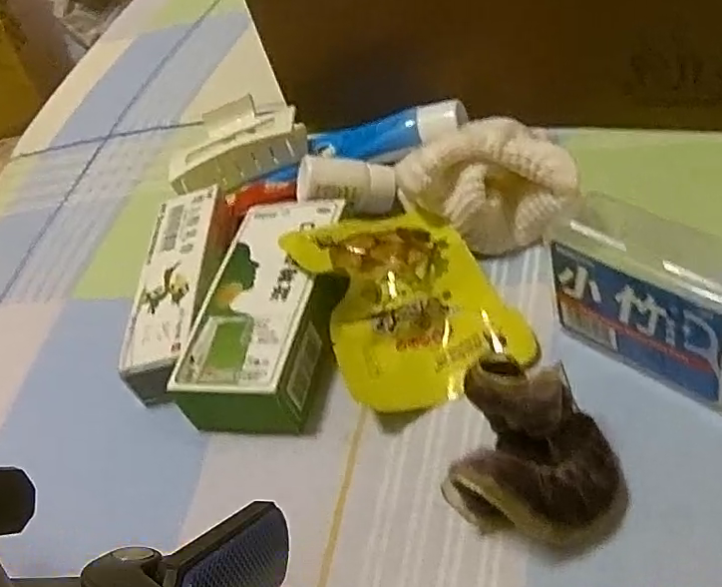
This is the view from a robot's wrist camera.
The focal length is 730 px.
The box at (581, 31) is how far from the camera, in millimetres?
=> 349
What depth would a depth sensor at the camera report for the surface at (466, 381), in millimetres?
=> 243
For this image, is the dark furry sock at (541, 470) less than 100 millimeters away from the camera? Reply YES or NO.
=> NO.
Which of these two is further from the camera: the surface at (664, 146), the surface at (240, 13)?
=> surface at (240, 13)
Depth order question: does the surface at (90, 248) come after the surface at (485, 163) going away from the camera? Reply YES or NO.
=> YES.
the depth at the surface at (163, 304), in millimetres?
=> 360
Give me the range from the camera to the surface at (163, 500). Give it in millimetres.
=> 314
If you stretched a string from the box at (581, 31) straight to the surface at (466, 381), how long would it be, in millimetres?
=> 207
